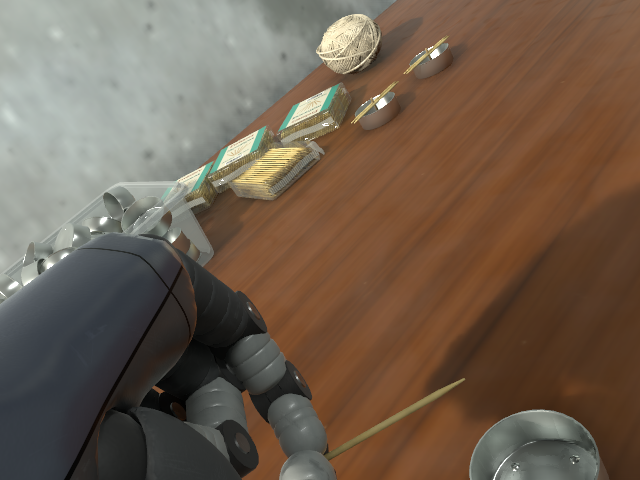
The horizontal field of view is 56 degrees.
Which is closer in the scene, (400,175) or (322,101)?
(400,175)

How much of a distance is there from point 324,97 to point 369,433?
1.502 feet

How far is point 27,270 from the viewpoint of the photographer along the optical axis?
0.45 meters

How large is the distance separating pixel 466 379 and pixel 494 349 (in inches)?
0.68

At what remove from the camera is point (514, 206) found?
0.31 meters

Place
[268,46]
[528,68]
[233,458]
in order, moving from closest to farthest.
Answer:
[233,458] → [528,68] → [268,46]

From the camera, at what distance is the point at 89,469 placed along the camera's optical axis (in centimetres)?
8.2

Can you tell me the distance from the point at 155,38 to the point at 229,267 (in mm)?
387

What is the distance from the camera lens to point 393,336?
0.28 m

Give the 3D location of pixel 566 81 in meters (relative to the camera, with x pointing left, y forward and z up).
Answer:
(-0.162, 0.392, 0.104)

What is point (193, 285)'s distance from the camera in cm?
14.9

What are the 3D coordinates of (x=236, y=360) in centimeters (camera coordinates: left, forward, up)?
(2.5, 17.6, -3.6)

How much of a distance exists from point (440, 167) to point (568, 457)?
232 mm

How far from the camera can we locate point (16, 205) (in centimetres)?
62.6

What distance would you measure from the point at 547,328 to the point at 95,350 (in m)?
0.19

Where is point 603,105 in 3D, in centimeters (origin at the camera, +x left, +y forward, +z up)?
(-16.4, 34.4, 7.8)

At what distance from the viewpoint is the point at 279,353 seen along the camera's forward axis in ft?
0.59

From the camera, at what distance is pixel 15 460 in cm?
7.4

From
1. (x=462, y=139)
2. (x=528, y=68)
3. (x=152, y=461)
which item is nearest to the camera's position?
(x=152, y=461)

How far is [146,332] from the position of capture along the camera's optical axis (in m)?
0.11

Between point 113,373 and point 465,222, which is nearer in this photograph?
point 113,373

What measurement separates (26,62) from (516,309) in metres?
0.58

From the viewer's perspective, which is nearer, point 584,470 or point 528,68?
point 584,470
